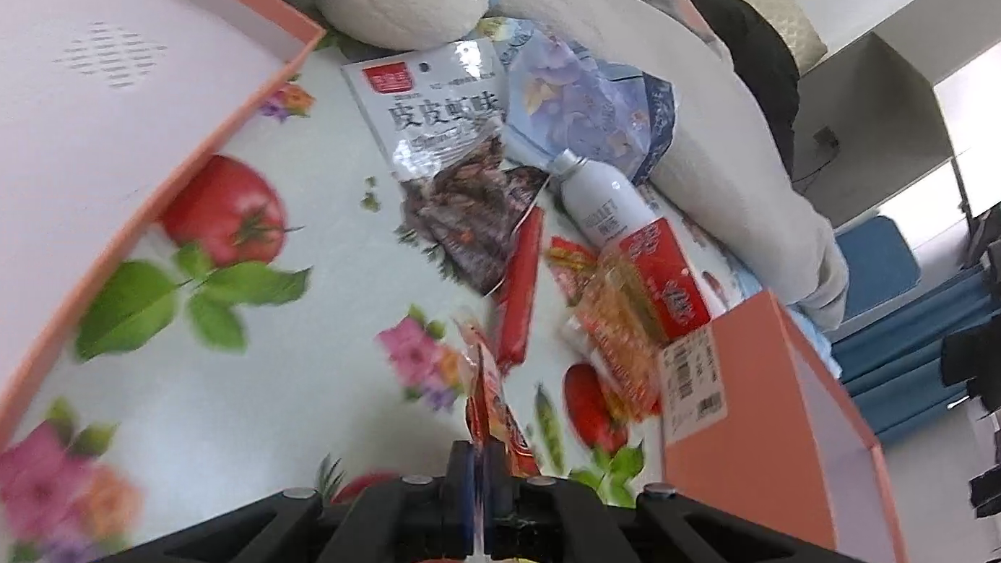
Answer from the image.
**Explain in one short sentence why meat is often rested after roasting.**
Resting helps the meat keep its juices when it is cut.

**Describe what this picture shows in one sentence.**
A black gripper holds a small wrapped item over a white surface printed with flowers and fruit, with snack packets, a white bottle and pink-edged boxes around it.

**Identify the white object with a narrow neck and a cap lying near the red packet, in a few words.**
A white bottle

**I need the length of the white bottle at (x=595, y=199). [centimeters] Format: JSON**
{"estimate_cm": 8.6}

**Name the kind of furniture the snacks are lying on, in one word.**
Table

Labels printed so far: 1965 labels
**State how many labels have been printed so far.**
1965 labels

